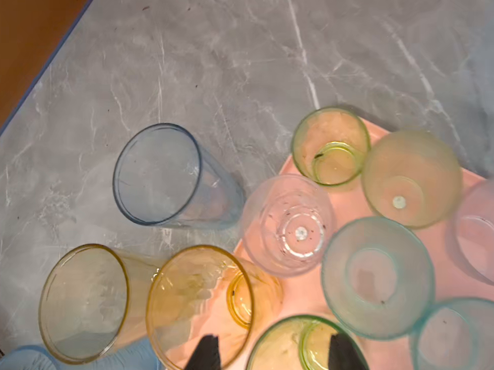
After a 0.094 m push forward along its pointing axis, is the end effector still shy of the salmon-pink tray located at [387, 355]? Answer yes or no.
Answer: Yes.
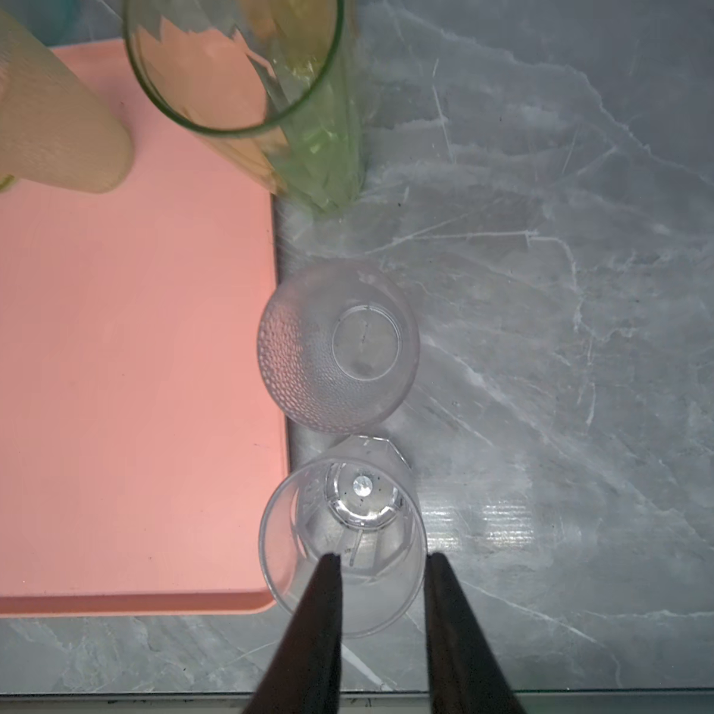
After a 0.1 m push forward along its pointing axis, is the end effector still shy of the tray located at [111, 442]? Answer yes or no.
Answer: Yes.
